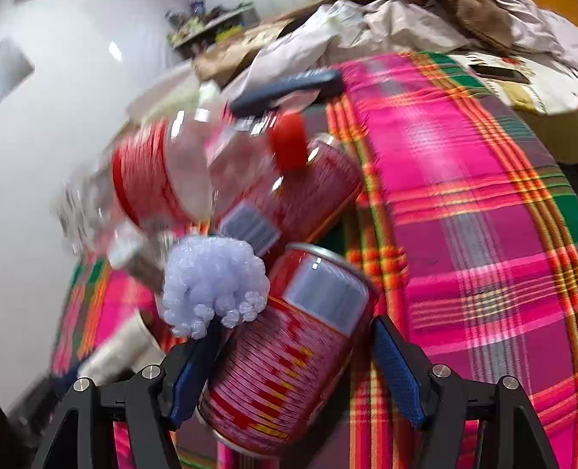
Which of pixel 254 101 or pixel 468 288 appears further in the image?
pixel 254 101

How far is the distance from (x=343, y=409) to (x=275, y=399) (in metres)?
0.046

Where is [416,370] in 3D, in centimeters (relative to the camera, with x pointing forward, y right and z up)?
(7.0, 4.2, -4.4)

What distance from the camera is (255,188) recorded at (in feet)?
0.401

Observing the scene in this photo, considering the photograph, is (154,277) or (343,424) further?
(154,277)

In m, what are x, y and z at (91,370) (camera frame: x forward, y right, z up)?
(0.125, -0.141, -0.092)

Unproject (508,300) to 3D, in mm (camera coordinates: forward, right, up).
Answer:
(96, 113, -31)

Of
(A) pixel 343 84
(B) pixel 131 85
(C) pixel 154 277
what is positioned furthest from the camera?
(B) pixel 131 85

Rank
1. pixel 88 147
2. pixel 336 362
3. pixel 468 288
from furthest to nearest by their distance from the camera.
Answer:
1. pixel 88 147
2. pixel 468 288
3. pixel 336 362

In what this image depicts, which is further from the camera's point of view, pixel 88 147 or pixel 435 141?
pixel 88 147

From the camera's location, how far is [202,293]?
7.8 cm

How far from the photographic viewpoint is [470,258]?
4.62 inches

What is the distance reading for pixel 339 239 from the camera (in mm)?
158

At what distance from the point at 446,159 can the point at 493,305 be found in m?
0.110

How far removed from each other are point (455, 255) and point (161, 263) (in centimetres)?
17.8

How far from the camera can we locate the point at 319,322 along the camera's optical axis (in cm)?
8.8

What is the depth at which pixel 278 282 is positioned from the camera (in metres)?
0.098

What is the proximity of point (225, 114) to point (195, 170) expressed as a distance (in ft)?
0.974

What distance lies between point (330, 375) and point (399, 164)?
150mm

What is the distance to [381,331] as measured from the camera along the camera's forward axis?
0.098 metres

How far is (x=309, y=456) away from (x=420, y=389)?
0.073 meters

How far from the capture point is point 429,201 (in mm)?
148

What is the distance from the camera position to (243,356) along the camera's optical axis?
0.280 feet
